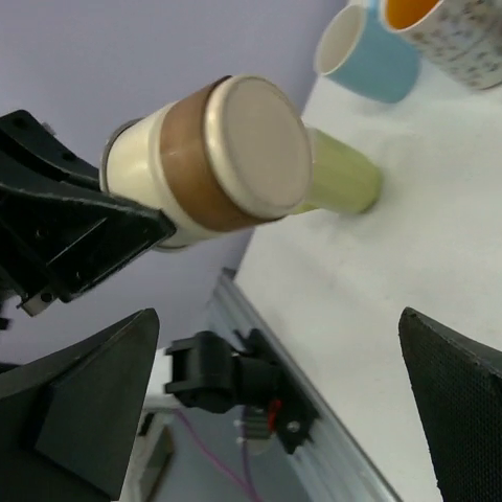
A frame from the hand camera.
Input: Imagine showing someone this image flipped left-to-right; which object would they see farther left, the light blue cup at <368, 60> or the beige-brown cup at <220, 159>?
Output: the light blue cup
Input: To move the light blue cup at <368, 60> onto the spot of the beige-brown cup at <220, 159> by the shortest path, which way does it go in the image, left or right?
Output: left
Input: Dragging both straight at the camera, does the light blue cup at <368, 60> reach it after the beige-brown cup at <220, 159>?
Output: yes
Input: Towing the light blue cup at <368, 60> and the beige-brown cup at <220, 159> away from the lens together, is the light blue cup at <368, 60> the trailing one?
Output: no
